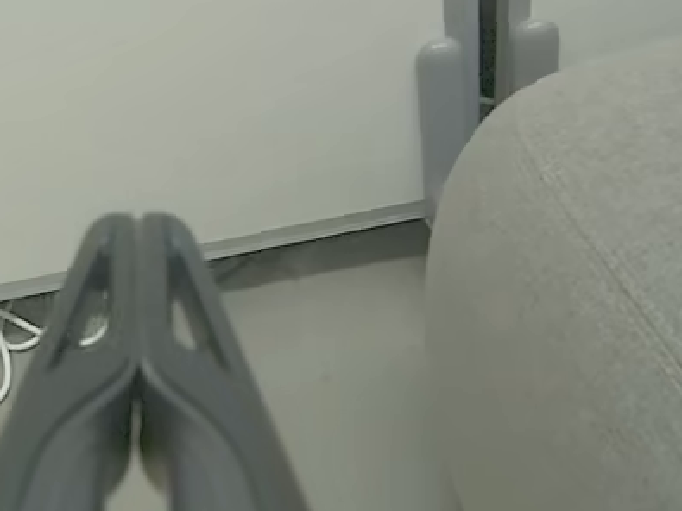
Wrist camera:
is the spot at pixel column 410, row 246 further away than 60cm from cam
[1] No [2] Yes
[2] Yes
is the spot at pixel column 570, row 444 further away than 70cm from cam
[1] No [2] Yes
[1] No
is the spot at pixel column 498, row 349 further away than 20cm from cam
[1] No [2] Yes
[2] Yes
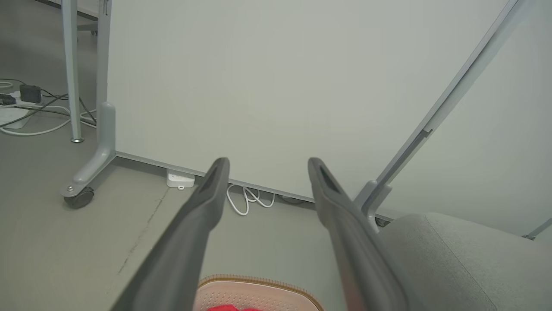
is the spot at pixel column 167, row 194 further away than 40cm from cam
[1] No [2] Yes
[2] Yes
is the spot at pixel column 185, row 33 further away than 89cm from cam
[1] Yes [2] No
[2] No
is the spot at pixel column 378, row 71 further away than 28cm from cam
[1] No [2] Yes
[2] Yes
